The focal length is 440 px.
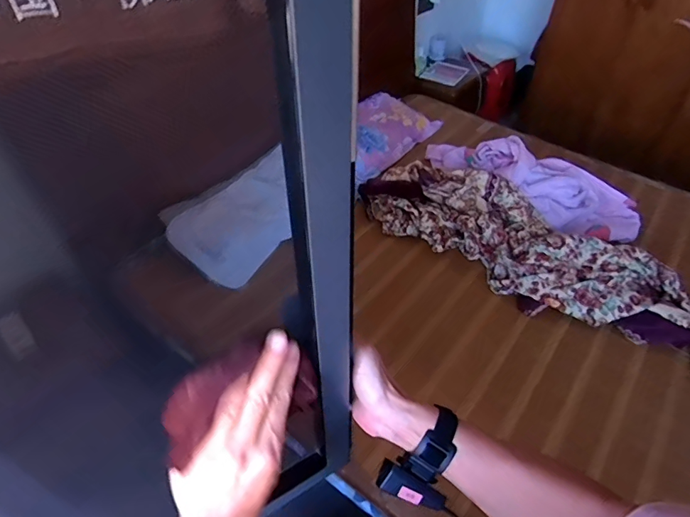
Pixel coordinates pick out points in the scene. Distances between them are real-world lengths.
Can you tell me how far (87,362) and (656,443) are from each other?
5.132 ft

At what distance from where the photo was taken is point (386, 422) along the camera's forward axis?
455 millimetres

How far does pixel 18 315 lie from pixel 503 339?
136.8 centimetres

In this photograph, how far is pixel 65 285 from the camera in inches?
52.52

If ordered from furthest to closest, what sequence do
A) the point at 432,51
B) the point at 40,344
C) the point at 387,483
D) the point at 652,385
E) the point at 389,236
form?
the point at 432,51
the point at 389,236
the point at 40,344
the point at 652,385
the point at 387,483

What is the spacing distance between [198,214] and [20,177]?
1.508 feet

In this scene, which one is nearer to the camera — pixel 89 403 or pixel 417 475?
pixel 417 475

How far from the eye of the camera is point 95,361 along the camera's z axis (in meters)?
1.329

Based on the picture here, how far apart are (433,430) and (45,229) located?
1.302m

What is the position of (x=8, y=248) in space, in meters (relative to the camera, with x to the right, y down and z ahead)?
(-0.894, -0.026, 1.263)

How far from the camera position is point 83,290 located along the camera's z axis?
1.360 meters

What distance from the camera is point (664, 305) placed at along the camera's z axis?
1174 millimetres

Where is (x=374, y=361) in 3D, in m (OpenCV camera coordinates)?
(0.031, 0.106, 0.455)

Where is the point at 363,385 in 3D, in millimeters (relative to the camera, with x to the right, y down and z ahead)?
(20, 131, 456)

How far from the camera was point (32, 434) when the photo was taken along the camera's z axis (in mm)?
1183

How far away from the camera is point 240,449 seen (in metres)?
0.351

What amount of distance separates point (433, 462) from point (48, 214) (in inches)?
52.33

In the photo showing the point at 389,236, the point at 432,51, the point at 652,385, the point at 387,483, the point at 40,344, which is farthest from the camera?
the point at 432,51

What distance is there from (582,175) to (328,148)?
1589mm

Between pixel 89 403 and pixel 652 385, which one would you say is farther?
pixel 89 403

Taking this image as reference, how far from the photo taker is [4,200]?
4.152 feet

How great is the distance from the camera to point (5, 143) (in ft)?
4.097

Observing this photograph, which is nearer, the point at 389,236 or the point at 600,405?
the point at 600,405
